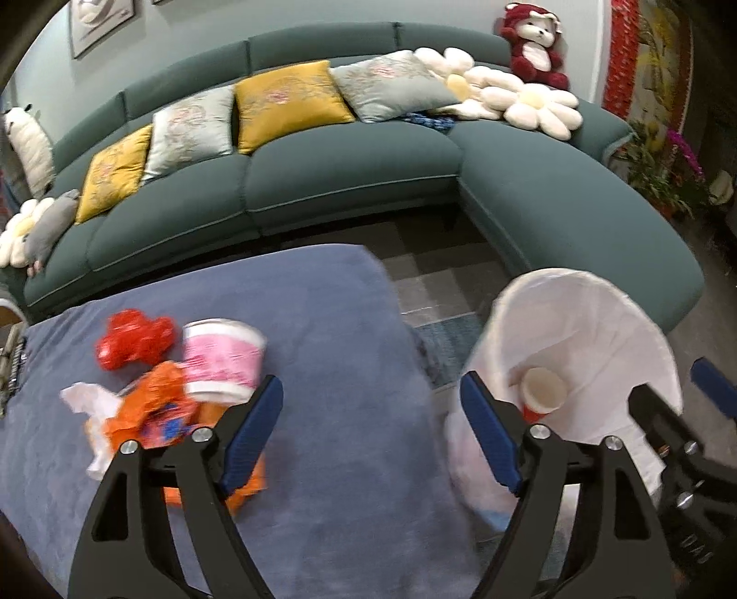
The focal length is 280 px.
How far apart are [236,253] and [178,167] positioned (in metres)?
0.442

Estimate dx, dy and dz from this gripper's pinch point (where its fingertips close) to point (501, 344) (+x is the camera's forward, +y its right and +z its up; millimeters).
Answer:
(59, 97, 1)

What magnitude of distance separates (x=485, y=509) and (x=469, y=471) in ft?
0.151

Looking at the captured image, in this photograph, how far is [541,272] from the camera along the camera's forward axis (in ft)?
0.784

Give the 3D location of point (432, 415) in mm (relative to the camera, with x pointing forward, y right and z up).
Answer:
(251, 61, -112)

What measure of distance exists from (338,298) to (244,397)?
0.165 m

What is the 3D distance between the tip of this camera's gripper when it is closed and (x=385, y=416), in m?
0.143

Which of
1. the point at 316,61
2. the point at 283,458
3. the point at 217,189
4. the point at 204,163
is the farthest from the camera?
the point at 316,61

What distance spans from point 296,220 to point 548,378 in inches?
30.76

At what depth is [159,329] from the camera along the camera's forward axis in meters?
0.285

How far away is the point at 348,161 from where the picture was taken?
0.758 meters

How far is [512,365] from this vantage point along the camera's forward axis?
340mm

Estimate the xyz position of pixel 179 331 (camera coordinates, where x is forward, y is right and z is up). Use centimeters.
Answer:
(32.4, -25.9, -4.4)

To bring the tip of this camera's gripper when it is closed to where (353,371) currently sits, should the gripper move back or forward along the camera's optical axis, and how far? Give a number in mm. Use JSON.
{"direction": "forward", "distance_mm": 153}

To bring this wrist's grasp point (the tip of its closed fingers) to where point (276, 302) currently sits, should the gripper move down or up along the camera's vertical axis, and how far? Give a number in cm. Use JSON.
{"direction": "up", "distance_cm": 3.0}

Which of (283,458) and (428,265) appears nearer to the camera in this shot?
(283,458)

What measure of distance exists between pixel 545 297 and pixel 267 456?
32.5 centimetres

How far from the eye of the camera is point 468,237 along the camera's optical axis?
1076 millimetres

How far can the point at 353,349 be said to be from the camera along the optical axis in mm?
301

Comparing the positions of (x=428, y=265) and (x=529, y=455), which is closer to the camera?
(x=529, y=455)

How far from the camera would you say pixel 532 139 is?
0.814 meters

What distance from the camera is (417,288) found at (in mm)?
928

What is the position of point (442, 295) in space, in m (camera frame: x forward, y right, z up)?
(0.903, 0.240, 0.012)

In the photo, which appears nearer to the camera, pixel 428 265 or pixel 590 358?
pixel 590 358

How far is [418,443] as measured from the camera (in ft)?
0.761

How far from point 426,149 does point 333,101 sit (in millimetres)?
432

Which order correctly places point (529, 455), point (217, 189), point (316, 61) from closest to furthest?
1. point (529, 455)
2. point (217, 189)
3. point (316, 61)
